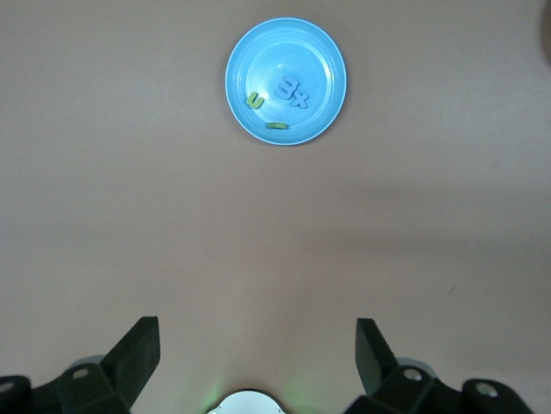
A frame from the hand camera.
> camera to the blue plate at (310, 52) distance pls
549 millimeters
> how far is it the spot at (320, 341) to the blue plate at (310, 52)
542 millimeters
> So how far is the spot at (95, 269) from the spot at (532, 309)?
858 millimeters
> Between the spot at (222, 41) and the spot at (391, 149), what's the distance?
344 millimeters
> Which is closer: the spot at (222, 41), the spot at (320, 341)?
the spot at (222, 41)
